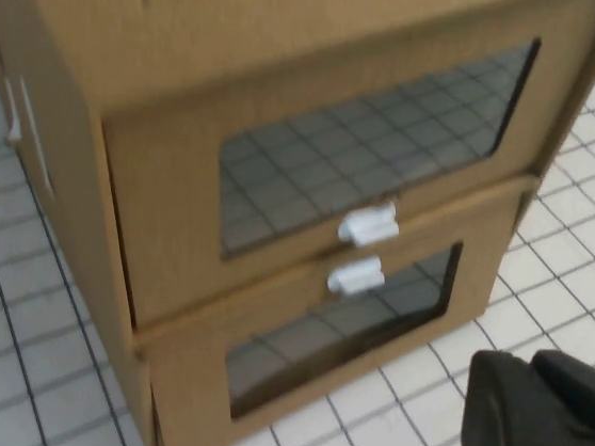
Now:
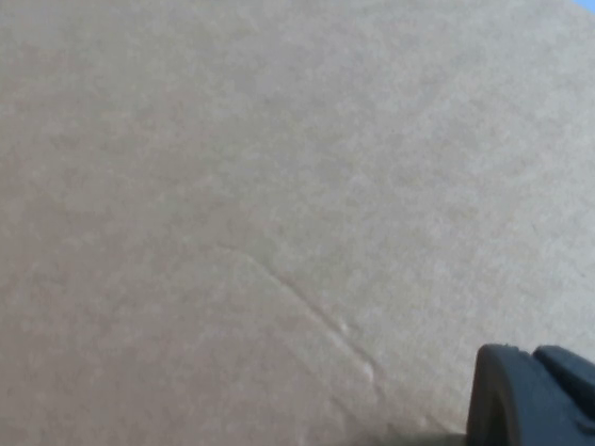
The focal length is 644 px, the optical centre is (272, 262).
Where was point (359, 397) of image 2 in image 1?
out of view
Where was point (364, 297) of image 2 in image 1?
out of view
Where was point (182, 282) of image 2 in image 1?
out of view
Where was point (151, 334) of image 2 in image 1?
out of view
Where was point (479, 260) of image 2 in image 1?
out of view
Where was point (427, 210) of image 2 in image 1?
out of view
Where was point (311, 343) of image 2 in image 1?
out of view
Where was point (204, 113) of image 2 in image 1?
out of view
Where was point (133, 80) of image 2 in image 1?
out of view
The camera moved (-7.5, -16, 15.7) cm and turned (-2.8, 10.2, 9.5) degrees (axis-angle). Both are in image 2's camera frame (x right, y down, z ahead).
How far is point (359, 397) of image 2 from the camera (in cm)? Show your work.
In image 1: out of view, so can't triangulate
Depth ≈ 12.7 cm
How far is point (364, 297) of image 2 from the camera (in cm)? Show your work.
In image 1: out of view, so can't triangulate
Depth ≈ 14.2 cm
